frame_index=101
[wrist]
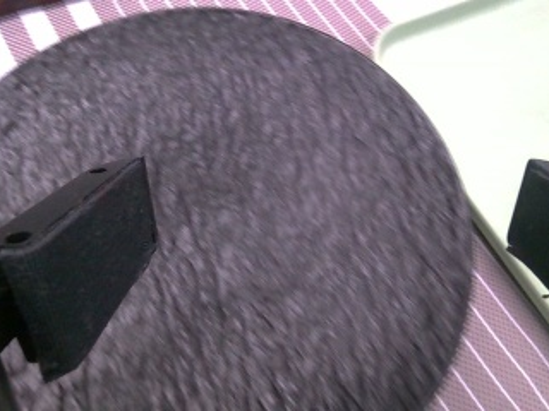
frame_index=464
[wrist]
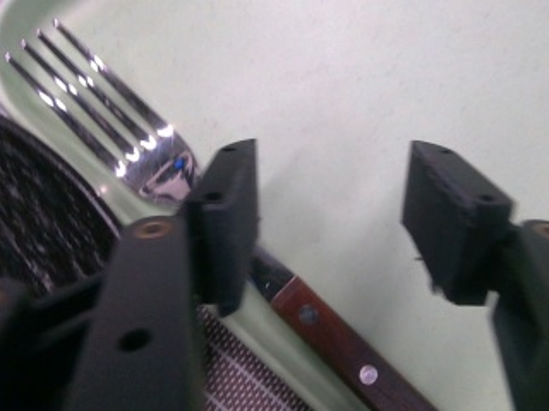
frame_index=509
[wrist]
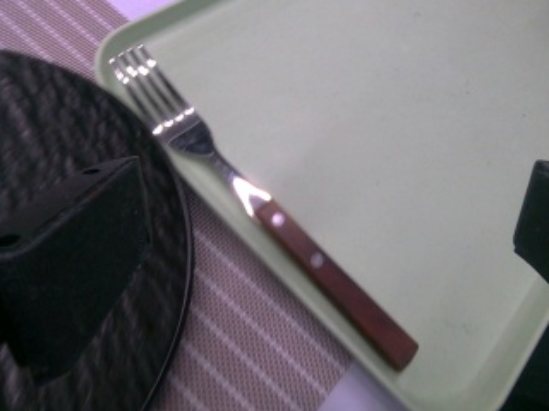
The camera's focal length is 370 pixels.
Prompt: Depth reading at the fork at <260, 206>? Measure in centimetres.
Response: 19.0 cm

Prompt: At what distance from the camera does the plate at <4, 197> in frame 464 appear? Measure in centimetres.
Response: 11.3 cm

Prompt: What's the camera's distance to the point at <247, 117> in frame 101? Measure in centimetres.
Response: 17.8 cm

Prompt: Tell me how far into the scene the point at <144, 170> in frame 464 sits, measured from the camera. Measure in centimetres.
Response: 13.0 cm

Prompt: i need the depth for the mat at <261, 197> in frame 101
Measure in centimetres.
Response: 16.6 cm

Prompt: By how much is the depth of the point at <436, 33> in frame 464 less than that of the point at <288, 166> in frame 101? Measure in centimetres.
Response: 2.8 cm

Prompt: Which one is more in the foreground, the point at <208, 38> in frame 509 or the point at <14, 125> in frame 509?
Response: The point at <14, 125> in frame 509

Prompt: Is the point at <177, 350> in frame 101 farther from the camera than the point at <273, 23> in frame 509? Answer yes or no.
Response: No

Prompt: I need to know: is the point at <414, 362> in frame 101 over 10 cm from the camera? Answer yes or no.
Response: Yes

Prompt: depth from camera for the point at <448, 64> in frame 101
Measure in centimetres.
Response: 21.0 cm

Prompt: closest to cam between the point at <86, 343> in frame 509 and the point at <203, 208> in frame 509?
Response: The point at <86, 343> in frame 509

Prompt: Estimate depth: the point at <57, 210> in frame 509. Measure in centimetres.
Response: 6.7 cm

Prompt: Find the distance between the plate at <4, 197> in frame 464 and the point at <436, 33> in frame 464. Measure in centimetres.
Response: 16.0 cm

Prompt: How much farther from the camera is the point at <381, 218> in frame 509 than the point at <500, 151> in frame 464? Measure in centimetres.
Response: 5.9 cm

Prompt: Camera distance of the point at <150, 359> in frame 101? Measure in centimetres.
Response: 14.1 cm

